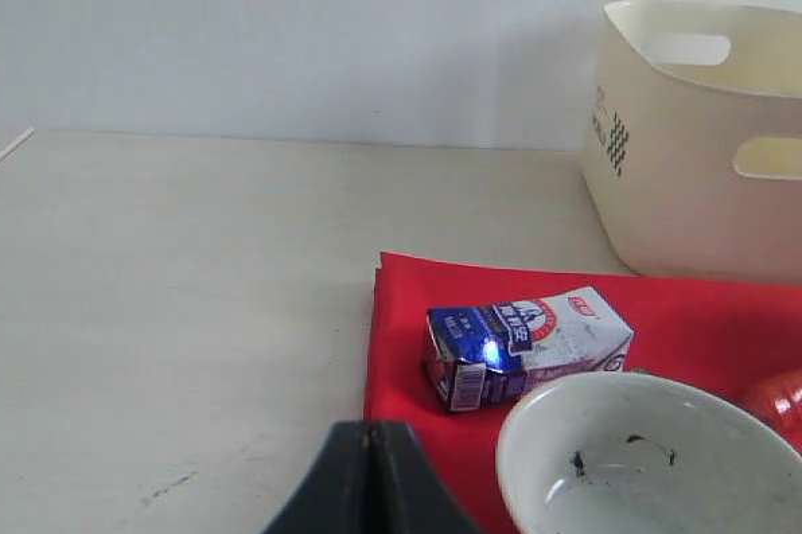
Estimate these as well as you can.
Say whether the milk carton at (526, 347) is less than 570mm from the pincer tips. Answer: yes
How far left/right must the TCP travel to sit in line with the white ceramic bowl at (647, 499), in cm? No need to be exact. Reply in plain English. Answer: The TCP must translate sideways to align with the white ceramic bowl at (647, 499), by 13cm to the right.
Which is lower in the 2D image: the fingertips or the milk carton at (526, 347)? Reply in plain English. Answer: The fingertips are lower in the 2D image.
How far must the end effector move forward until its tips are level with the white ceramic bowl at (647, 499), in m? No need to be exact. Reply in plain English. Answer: Moving straight along its axis, the tool tip reaches the level of the white ceramic bowl at (647, 499) after 0.16m.
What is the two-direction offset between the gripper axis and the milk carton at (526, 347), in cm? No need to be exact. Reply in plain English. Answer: The sideways and vertical offset from the gripper's axis to the milk carton at (526, 347) is 8cm to the right and 8cm down.
